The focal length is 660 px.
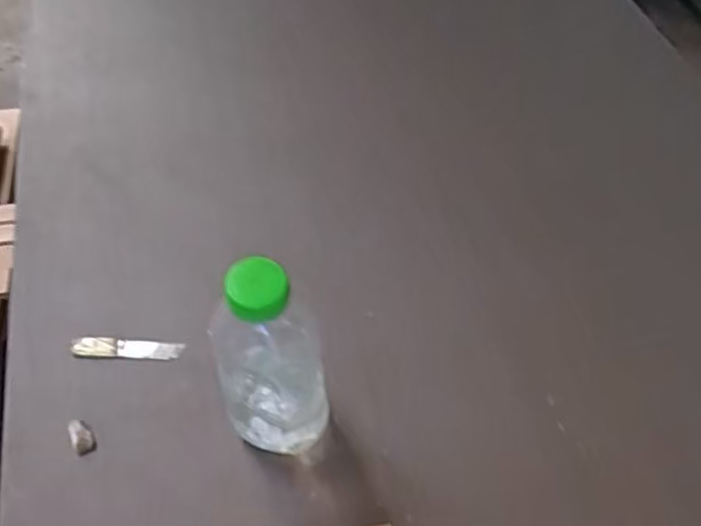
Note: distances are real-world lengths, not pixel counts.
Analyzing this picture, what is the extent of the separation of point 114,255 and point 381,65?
49.4 cm

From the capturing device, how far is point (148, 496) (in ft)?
1.826

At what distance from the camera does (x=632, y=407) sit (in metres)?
0.600

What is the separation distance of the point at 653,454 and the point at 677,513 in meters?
0.059

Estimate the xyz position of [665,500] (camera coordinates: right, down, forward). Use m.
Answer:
(0.292, 0.220, 0.609)

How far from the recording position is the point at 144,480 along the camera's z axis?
1.841ft

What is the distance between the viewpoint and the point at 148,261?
26.86 inches

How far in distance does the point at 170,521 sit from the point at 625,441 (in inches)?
16.18

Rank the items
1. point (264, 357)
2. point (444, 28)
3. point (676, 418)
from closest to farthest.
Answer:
point (264, 357)
point (676, 418)
point (444, 28)

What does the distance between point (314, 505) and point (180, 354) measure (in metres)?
0.185

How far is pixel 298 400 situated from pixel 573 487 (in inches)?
10.89

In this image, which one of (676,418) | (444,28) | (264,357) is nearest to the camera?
(264,357)

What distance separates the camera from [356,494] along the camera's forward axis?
0.543 m

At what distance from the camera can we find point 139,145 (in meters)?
0.748

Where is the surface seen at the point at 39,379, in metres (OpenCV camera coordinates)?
(-0.282, 0.105, 0.595)

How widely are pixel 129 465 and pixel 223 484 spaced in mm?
83

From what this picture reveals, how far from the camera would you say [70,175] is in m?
0.745

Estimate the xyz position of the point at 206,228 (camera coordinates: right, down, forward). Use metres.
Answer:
(-0.149, -0.036, 0.681)

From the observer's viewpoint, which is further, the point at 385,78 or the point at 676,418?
the point at 385,78

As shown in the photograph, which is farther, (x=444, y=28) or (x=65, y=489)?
(x=444, y=28)

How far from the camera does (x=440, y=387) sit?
616 millimetres

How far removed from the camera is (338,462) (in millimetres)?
556

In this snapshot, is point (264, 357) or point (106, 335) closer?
point (264, 357)
